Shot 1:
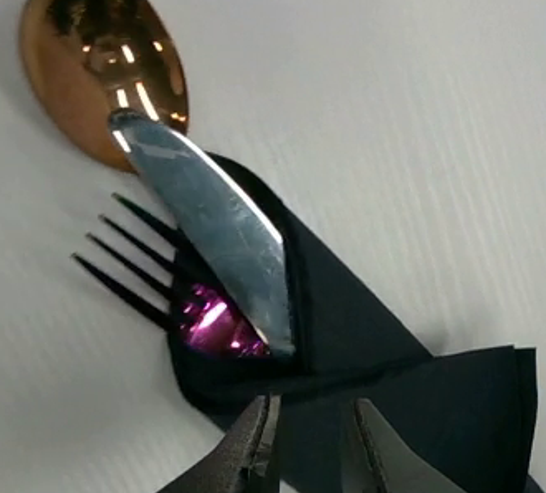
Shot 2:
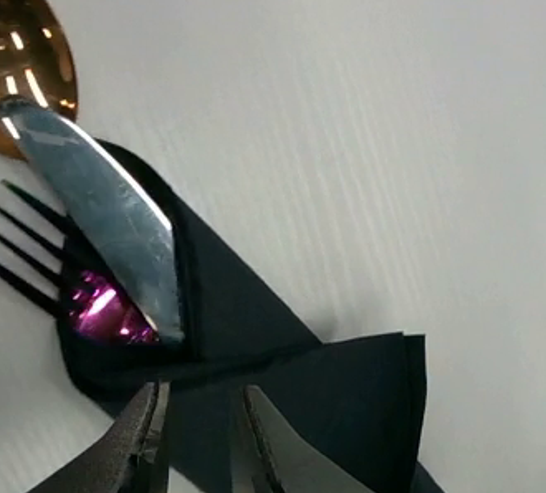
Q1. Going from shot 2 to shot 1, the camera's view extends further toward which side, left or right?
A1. left

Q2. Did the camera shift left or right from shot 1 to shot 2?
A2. right

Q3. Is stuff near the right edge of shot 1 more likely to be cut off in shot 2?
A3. no

